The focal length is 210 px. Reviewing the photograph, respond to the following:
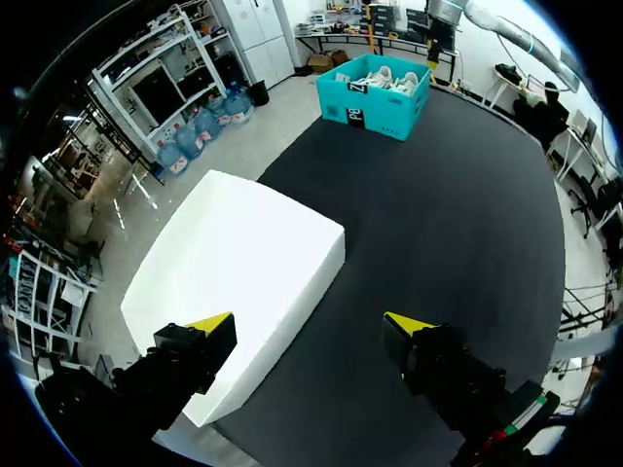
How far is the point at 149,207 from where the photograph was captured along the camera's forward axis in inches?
72.10

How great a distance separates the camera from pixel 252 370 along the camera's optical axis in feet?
0.750

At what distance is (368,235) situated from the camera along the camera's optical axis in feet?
1.336

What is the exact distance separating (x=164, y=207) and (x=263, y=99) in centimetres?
182.4

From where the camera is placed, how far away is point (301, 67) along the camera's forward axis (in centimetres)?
259.9

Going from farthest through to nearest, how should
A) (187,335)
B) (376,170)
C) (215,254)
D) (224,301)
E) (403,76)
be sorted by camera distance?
(403,76) → (376,170) → (215,254) → (224,301) → (187,335)

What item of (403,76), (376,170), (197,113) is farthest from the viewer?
(197,113)

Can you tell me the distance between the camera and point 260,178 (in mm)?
533

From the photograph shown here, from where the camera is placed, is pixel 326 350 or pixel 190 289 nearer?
pixel 190 289

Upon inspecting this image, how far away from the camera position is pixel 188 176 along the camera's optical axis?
6.141ft

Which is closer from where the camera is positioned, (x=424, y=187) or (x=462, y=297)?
(x=462, y=297)

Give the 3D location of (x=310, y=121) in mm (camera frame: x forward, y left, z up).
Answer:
(1866, -5, 1207)

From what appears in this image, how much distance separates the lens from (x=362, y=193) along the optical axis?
45.4 cm

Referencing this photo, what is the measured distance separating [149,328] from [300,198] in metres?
0.423

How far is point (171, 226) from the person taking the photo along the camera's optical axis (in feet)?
1.092

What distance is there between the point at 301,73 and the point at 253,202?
3.616m

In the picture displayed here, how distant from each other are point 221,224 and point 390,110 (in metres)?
0.501

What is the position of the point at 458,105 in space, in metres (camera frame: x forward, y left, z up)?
(0.576, -0.656, 0.585)

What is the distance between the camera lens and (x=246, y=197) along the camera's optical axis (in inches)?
12.60

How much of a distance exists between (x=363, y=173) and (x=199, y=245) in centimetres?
39.8

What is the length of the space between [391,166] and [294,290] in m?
0.408

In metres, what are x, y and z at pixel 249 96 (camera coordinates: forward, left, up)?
(2.153, 0.788, 1.868)

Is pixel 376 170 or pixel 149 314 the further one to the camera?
pixel 376 170
